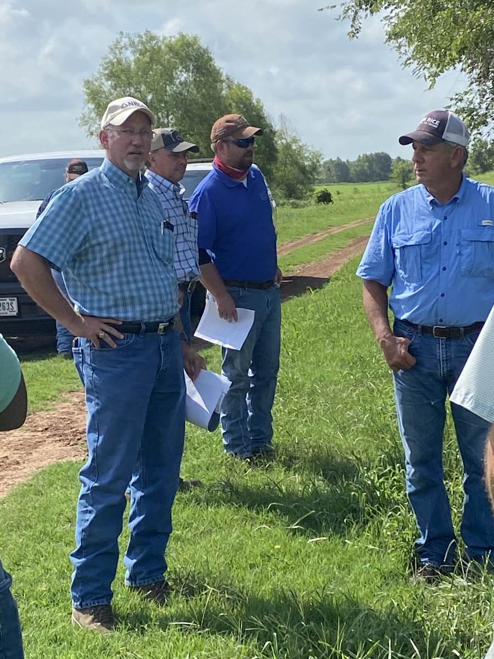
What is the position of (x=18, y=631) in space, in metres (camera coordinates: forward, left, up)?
(2.47, 0.69, -0.91)

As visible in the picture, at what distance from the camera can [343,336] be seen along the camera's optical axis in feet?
31.9

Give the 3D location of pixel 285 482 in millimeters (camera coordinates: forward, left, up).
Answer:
(5129, -239, -959)

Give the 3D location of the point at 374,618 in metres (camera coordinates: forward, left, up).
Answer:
(3.36, -0.52, -1.18)

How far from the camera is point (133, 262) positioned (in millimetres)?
3451

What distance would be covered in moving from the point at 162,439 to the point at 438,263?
4.92 feet

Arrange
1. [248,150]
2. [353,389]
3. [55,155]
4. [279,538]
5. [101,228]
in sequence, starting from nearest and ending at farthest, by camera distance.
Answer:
[101,228] → [279,538] → [248,150] → [353,389] → [55,155]

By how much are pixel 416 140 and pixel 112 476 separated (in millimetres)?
2008

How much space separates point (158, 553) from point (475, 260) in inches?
77.6

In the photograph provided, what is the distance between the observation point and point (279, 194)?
74562mm

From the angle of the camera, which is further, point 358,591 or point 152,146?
point 152,146

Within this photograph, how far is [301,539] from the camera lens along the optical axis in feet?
14.1

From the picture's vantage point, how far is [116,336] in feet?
11.2

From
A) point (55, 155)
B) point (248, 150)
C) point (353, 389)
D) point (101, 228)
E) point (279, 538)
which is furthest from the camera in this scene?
point (55, 155)

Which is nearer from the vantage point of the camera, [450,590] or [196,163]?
[450,590]

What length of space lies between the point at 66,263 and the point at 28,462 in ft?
9.77

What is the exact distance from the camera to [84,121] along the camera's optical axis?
57062mm

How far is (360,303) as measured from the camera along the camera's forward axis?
12.3m

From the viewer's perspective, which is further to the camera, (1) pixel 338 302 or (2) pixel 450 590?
(1) pixel 338 302

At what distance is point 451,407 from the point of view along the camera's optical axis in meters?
3.88

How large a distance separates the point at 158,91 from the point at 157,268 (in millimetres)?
56064

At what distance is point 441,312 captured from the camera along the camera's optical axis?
3736 millimetres

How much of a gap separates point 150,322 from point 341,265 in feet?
53.1
